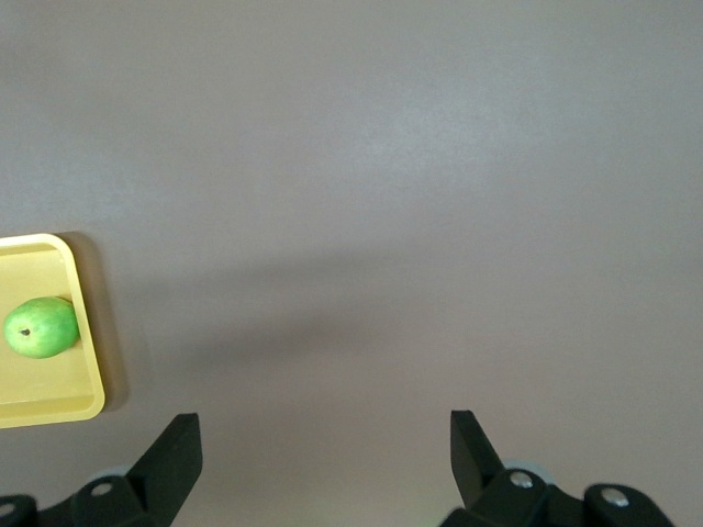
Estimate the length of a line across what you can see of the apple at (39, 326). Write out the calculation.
Real span ≈ 7.8 cm
Endpoints: (33, 298), (47, 357)
Span in the image = √((47 - 33)² + (357 - 298)²) = 61 px
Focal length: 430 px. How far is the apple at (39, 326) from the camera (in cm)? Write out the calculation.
Depth = focal length × real span / span in the image = 430 × 7.8 / 61 = 55.0 cm
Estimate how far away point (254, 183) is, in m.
0.555
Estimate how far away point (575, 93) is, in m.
0.521
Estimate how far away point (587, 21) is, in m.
0.507
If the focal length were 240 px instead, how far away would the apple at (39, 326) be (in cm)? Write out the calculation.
Depth = focal length × real span / span in the image = 240 × 7.8 / 61 = 30.7 cm
